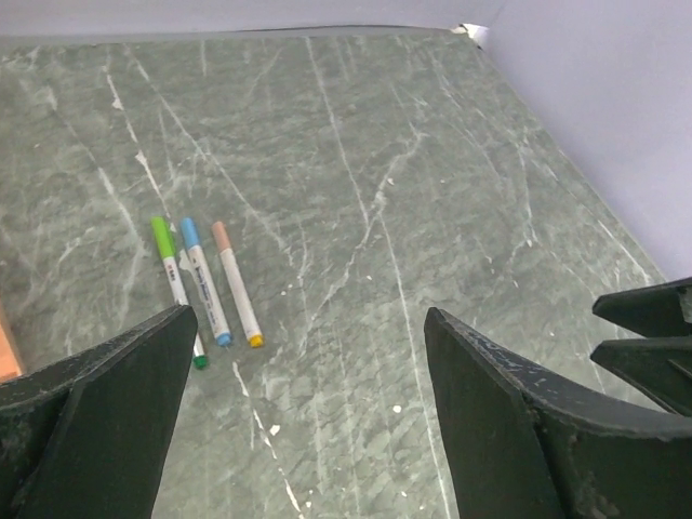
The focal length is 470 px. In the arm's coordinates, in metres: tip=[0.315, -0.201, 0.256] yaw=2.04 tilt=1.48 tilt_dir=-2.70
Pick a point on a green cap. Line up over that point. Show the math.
Green cap: pixel (159, 224)
Spot straight below the gripper: (213, 461)
Gap right in the picture: about -0.079 m
Gap up in the picture: about 0.188 m
Picture right, in the arm's axes = (cos(yaw), sin(yaw)) = (cos(2.04), sin(2.04)) = (-0.452, 0.892)
Picture up, in the arm's axes = (-sin(yaw), cos(yaw)) = (-0.892, -0.452)
Move = gap right * picture right + gap up * picture up = -0.079 * (-0.452, 0.892) + 0.188 * (-0.892, -0.452) = (-0.132, -0.155) m
Target = tip + move = (0.315, -0.201) + (-0.132, -0.155) = (0.183, -0.356) m
Distance to move = sqrt((-0.132)^2 + (-0.155)^2) = 0.204 m
Lined up to begin with (within 0.02 m)? 0.204 >= 0.02, so no
